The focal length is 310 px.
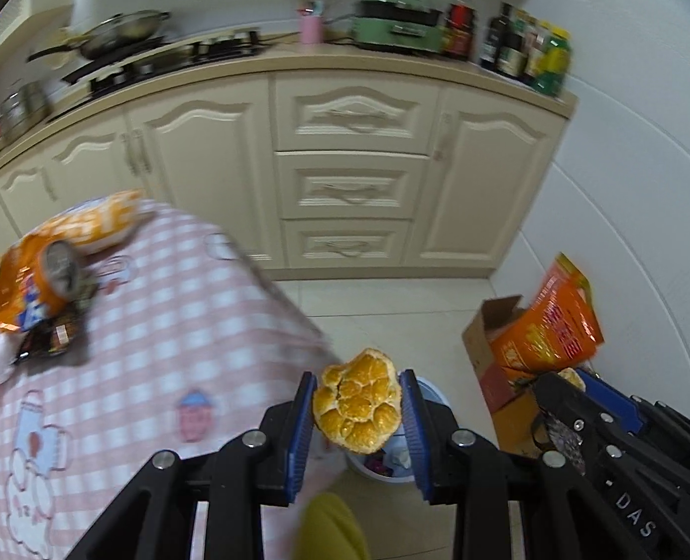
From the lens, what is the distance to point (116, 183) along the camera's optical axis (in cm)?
70.9

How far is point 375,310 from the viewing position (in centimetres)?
107.5

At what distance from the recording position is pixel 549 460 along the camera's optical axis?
2.20 inches

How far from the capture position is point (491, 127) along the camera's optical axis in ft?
2.259

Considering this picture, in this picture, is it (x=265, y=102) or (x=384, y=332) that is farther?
(x=384, y=332)

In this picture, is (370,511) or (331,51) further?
(370,511)

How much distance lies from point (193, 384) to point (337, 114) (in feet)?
2.274

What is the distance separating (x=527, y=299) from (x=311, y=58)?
38.65 inches

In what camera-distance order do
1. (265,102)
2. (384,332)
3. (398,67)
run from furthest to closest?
(384,332) → (265,102) → (398,67)

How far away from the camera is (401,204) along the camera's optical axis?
0.886m

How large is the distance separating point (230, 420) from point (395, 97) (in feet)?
2.413

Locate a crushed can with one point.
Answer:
[35,289]

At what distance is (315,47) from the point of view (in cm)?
68.8

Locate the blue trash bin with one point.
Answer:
[398,446]

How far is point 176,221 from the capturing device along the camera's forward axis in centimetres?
25.8

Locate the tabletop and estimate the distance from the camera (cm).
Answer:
(120, 369), 15.8 cm

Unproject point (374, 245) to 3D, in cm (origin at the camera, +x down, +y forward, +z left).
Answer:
(-11.4, 101.5, -9.8)

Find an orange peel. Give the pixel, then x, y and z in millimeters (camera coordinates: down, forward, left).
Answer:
(357, 402), at (44, 104, -4)

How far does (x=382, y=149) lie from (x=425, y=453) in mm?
785

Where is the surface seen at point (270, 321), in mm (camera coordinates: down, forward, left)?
(27, 200, 50)

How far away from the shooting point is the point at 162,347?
0.172 metres
